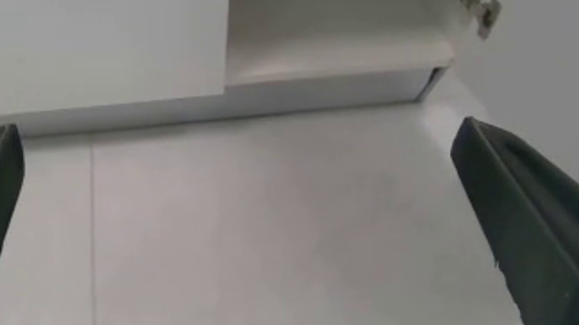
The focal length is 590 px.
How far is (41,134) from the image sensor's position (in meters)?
0.906

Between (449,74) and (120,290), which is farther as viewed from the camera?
(449,74)

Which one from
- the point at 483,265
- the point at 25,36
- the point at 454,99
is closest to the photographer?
the point at 25,36

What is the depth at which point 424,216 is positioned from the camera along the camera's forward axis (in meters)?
0.919

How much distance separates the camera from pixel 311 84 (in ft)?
3.188

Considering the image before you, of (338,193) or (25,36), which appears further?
(338,193)

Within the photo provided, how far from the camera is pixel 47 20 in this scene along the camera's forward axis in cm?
69.8

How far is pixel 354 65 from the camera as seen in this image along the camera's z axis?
0.928 m

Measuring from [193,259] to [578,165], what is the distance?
504 millimetres

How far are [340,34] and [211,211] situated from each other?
0.351 m

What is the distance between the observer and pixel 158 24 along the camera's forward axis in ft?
2.450

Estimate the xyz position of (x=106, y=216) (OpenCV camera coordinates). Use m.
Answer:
(-0.269, 0.081, 0.839)

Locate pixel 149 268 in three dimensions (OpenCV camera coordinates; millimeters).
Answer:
(-195, 148, 800)

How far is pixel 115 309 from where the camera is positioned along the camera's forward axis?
0.755m

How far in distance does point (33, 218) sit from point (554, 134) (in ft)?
2.359

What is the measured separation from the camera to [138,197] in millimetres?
869

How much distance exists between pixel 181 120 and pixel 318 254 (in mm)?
320

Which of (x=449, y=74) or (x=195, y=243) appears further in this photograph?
(x=449, y=74)

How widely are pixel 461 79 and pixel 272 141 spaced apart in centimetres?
30.7

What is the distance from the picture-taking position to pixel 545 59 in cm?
80.0

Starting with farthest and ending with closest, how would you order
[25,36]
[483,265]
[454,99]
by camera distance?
[454,99]
[483,265]
[25,36]

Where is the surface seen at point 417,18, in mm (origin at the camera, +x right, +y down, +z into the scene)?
(204, -235, 1014)

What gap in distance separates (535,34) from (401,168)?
0.274 meters
